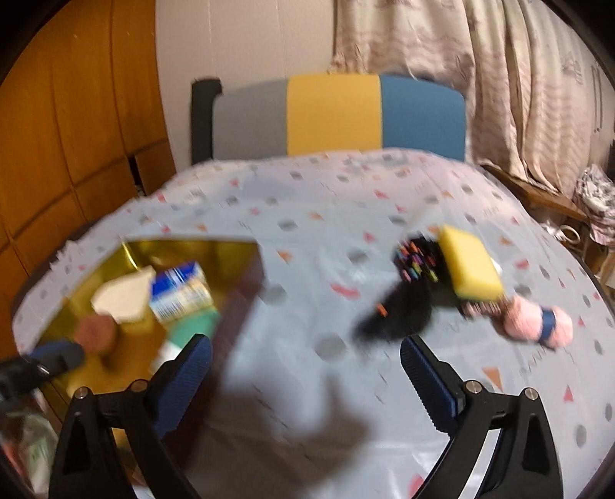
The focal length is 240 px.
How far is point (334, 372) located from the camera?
0.198 metres

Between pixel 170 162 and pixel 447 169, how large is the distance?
5.076 ft

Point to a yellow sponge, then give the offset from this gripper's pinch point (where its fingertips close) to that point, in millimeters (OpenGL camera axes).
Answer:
(471, 269), offset (185, 35, -88)

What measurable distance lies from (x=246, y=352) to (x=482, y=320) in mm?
276

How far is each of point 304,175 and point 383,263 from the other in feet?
1.343

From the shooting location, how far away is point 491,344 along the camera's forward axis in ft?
0.652

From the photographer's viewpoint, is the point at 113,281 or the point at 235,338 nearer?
the point at 235,338

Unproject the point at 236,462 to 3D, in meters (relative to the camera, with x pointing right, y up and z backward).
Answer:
(-0.053, -0.151, -0.131)

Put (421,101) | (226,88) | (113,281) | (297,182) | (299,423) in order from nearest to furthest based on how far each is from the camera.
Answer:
(299,423)
(113,281)
(297,182)
(421,101)
(226,88)

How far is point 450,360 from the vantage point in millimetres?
195

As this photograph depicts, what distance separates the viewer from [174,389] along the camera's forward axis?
0.070 meters

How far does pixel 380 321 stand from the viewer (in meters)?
0.228

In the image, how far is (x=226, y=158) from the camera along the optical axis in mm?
968

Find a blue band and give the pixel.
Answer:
[547, 325]

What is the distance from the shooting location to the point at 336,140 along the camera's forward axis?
0.839 meters

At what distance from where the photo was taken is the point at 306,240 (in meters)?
0.362

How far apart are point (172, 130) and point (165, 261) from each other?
1.376m

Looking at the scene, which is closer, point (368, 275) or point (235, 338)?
point (235, 338)

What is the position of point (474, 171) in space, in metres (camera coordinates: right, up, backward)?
(0.521, 0.297, -0.546)

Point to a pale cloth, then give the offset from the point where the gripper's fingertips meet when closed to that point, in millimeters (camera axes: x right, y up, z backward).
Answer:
(315, 238), offset (15, 82, -239)
